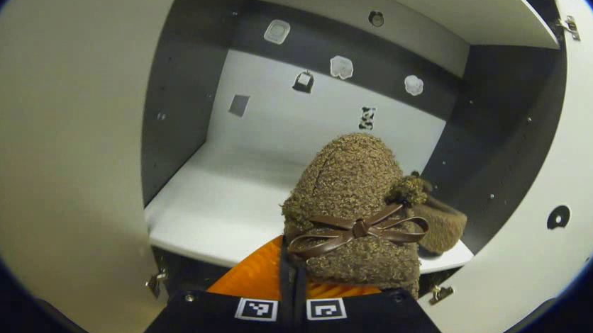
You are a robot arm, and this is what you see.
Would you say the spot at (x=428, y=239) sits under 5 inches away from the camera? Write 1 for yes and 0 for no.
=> 0
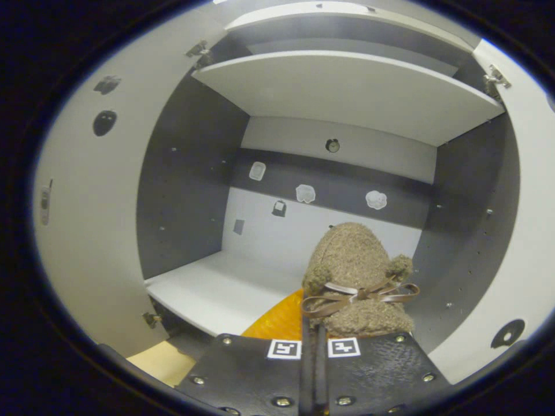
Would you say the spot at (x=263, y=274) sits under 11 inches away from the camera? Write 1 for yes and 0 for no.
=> 0
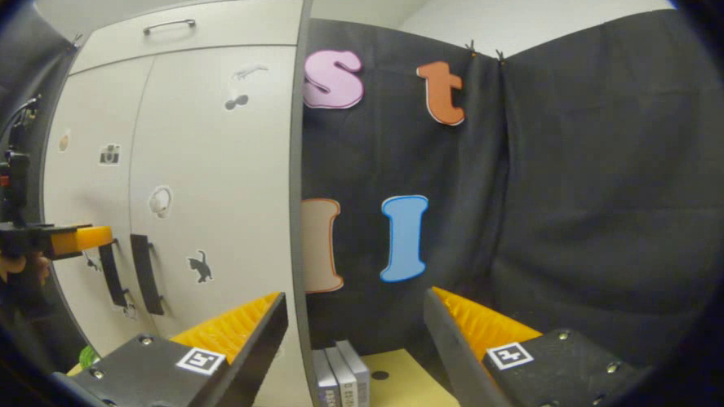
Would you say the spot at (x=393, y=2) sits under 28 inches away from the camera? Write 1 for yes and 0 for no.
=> 0
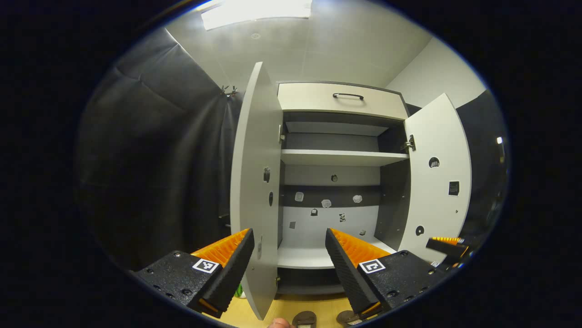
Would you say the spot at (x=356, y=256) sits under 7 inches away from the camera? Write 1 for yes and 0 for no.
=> 1
